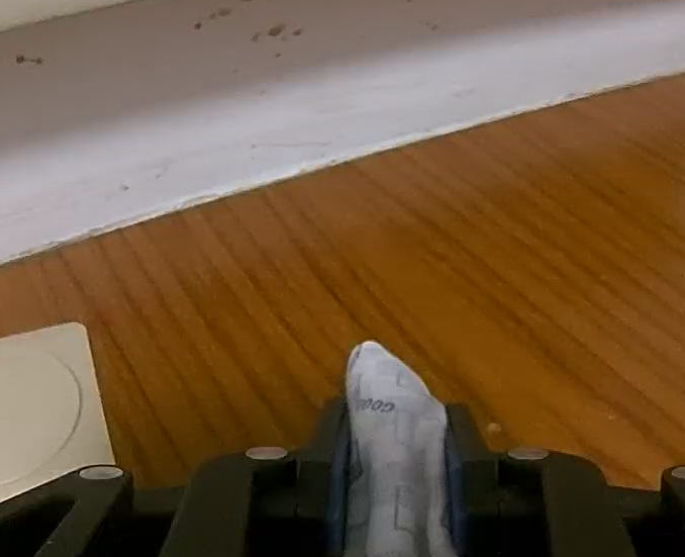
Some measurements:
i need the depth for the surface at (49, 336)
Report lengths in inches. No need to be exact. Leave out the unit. 8
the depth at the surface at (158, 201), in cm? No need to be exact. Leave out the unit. 24
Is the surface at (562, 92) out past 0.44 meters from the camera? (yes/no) no
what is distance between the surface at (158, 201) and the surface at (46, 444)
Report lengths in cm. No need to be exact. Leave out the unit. 10
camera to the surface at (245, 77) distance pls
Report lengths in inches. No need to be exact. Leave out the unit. 9
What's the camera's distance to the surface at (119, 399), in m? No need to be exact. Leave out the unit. 0.18
